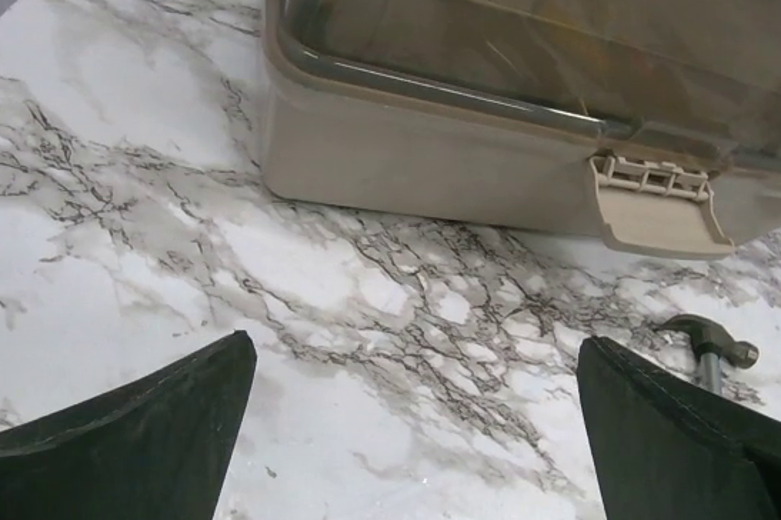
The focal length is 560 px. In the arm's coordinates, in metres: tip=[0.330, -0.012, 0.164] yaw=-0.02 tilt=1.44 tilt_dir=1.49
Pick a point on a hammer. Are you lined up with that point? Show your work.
Hammer: pixel (711, 340)
Going straight down, the gripper lands at: (299, 467)
Offset right in the picture ≈ 0.274 m
Offset up in the picture ≈ 0.108 m
Picture right, in the arm's axes = (cos(yaw), sin(yaw)) = (cos(-0.02), sin(-0.02)) = (1.000, -0.020)
Picture up, in the arm's axes = (-sin(yaw), cos(yaw)) = (0.020, 1.000)
Move = offset right · picture right + offset up · picture up = 0.274 · (1.000, -0.020) + 0.108 · (0.020, 1.000) = (0.276, 0.103) m
Target = tip + move = (0.330, -0.012) + (0.276, 0.103) = (0.606, 0.091) m
Distance to move = √(0.276² + 0.103²) = 0.295 m
Lined up (within 0.02 m)? 0.295 ≥ 0.02, so no
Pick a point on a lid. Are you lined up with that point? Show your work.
Lid: pixel (737, 45)
Going straight down, the gripper lands at: (299, 467)
Offset right in the picture ≈ 0.142 m
Offset up in the picture ≈ 0.166 m
Picture right, in the arm's axes = (cos(yaw), sin(yaw)) = (cos(-0.02), sin(-0.02)) = (1.000, -0.020)
Picture up, in the arm's axes = (-sin(yaw), cos(yaw)) = (0.020, 1.000)
Move = offset right · picture right + offset up · picture up = 0.142 · (1.000, -0.020) + 0.166 · (0.020, 1.000) = (0.145, 0.163) m
Target = tip + move = (0.330, -0.012) + (0.145, 0.163) = (0.475, 0.151) m
Distance to move = √(0.145² + 0.163²) = 0.218 m
Lined up (within 0.02 m)? 0.218 ≥ 0.02, so no
